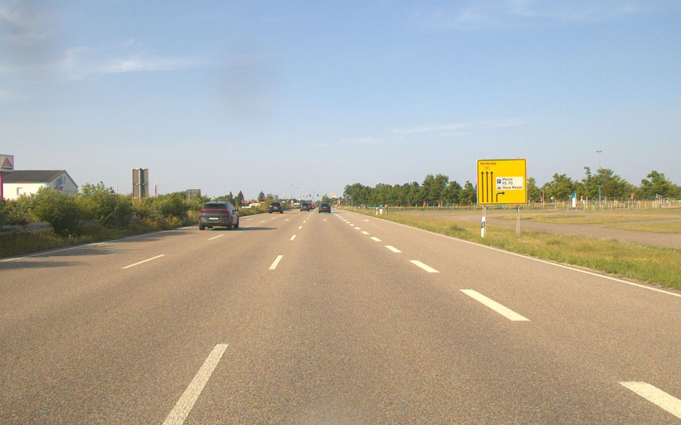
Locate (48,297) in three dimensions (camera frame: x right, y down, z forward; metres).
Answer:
(-4.80, 1.34, 10.31)

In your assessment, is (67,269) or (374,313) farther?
(67,269)

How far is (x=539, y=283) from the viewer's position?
12299 mm

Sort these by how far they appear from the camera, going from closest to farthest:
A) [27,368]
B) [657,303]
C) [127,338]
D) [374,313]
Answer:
[27,368], [127,338], [374,313], [657,303]

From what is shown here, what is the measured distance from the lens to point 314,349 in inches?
263

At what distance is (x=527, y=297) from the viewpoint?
10502 millimetres

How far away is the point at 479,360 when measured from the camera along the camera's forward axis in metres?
6.21

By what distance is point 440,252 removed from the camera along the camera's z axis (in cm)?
2053

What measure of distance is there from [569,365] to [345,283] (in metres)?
6.64

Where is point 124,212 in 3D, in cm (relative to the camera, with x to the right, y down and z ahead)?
(-1055, 2, 3046)

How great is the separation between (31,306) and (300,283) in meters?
4.74

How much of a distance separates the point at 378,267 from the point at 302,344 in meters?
8.68

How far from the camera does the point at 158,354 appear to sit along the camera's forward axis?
6.40 meters

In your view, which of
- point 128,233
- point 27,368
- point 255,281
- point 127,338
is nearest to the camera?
point 27,368

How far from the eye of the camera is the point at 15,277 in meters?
13.2

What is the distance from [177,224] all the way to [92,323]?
3238 centimetres

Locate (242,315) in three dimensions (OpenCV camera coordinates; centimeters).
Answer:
(-138, 137, 871)

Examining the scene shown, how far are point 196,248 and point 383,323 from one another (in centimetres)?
1420

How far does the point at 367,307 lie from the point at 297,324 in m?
1.62

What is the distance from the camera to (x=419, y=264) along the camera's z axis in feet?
53.1

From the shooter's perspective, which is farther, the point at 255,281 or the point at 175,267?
the point at 175,267

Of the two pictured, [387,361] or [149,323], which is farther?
[149,323]

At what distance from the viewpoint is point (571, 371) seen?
5820mm
